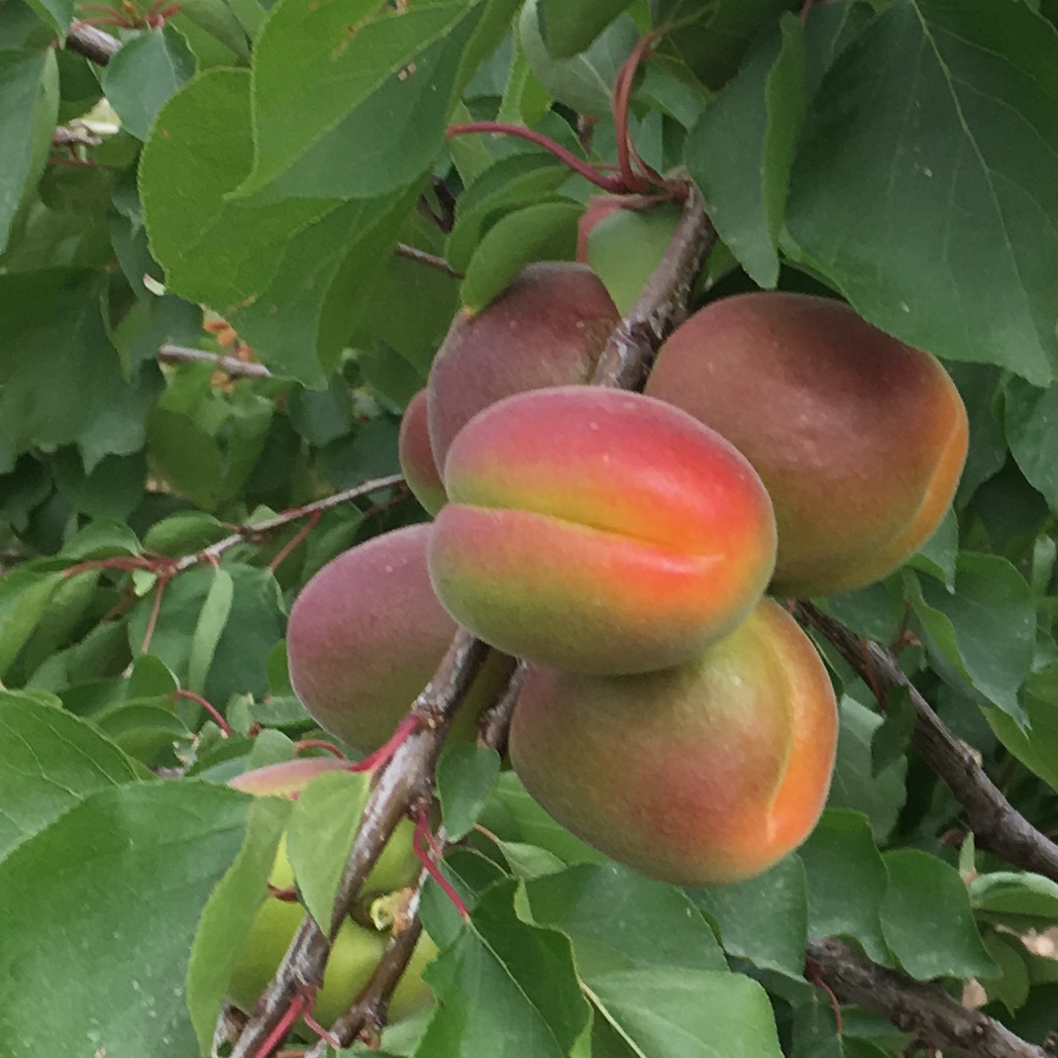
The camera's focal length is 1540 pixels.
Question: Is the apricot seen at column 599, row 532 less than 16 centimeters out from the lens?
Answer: no

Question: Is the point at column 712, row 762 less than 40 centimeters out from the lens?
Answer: yes

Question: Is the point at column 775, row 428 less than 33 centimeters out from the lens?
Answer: yes

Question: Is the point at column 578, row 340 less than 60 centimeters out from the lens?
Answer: yes

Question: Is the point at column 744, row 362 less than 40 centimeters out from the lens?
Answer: yes

